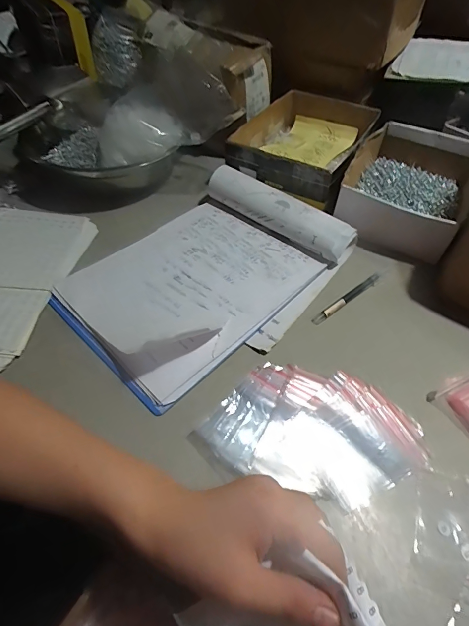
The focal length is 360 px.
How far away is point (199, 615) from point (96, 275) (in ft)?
1.22

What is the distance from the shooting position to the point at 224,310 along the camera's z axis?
423 millimetres

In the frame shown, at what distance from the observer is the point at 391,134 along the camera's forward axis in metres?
0.63

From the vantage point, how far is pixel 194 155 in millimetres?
716

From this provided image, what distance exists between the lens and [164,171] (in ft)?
1.98

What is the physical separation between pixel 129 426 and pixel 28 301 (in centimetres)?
21.5

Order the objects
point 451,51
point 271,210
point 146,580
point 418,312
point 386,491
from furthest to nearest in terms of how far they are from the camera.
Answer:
point 451,51 > point 271,210 > point 418,312 > point 146,580 > point 386,491

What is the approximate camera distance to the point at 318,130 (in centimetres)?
70.3

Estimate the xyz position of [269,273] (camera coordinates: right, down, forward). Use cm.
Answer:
(4.5, -5.0, 46.3)

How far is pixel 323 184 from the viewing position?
51.3cm

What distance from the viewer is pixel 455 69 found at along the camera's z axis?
63.8cm

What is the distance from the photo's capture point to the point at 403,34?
25.00 inches

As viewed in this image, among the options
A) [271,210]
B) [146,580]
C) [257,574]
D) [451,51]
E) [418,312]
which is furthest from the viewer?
[451,51]

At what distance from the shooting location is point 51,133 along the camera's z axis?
69.1 centimetres

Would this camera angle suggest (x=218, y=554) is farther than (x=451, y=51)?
No

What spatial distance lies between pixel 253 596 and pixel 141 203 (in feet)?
1.83

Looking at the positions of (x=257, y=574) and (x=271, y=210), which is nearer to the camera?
(x=257, y=574)

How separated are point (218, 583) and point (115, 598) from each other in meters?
0.22

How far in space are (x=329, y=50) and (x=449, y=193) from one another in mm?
393

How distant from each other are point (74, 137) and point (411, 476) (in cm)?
71.6

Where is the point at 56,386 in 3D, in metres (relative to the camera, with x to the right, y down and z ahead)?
(-0.177, 0.073, 0.359)

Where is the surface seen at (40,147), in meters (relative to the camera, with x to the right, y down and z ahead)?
(-0.384, -0.328, 0.716)

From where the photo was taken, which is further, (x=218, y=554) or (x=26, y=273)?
(x=26, y=273)
